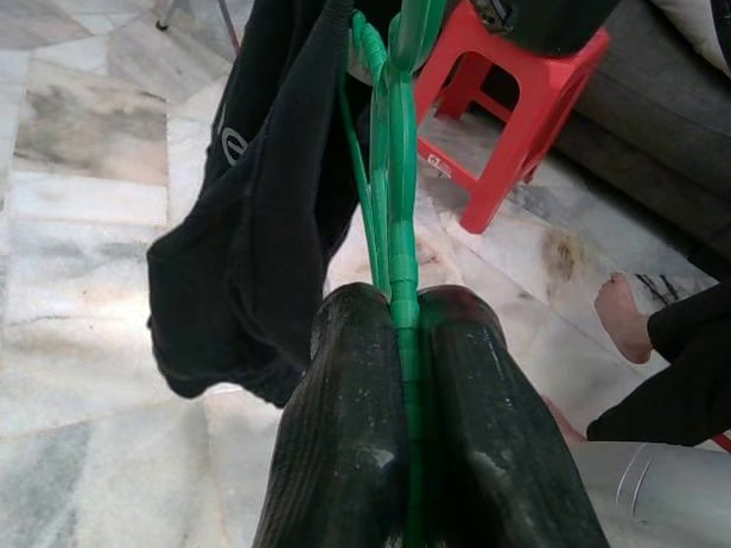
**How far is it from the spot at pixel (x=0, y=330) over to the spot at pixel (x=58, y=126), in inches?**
Approx. 19.2 inches.

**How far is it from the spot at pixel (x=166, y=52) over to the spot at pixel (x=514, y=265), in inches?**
Approx. 41.7 inches.

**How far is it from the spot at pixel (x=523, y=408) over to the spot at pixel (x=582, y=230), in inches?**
Approx. 56.2 inches.

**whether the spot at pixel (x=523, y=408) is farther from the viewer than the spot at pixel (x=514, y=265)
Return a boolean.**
False

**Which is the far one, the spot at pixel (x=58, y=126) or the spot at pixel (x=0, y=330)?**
The spot at pixel (x=58, y=126).

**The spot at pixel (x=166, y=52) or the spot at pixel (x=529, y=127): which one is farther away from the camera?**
The spot at pixel (x=166, y=52).

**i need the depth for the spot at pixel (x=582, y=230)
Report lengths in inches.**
Approx. 53.2 inches.

